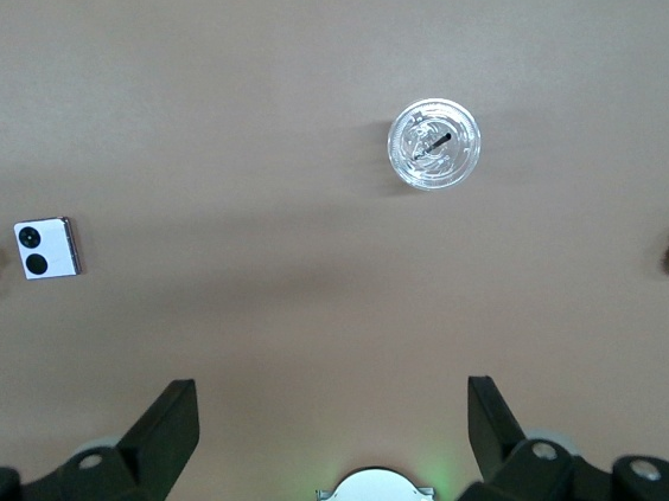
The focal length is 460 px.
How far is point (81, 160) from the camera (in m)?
0.641
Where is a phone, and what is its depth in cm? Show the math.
Position in the image: (46, 248)
Opposite edges: (40, 220), (54, 277)
Size in the image = sqrt((54 - 40)^2 + (277 - 220)^2) = 59 px
Actual size ≈ 8.3 cm
Distance = focal length * actual size / size in the image = 460 * 8.3 / 59 = 64.7 cm
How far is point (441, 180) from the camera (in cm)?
49.2
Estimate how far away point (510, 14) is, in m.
0.584
